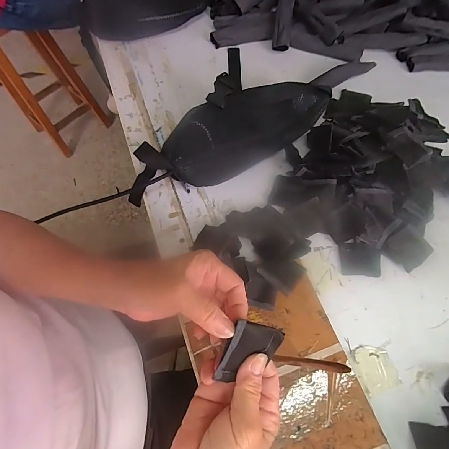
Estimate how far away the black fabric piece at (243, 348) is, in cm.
22.8
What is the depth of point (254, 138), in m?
0.39
